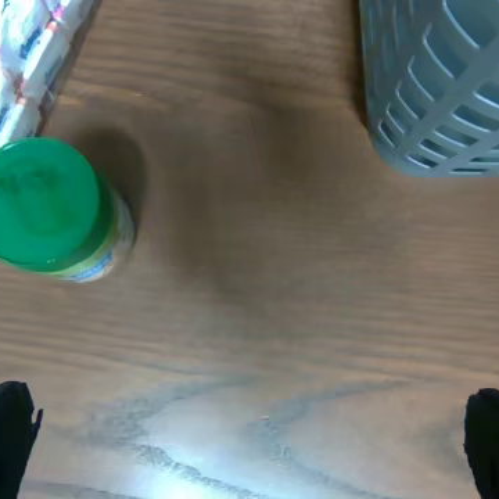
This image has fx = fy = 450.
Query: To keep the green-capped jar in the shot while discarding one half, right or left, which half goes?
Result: right
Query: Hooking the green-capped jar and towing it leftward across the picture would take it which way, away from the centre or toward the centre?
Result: away from the centre
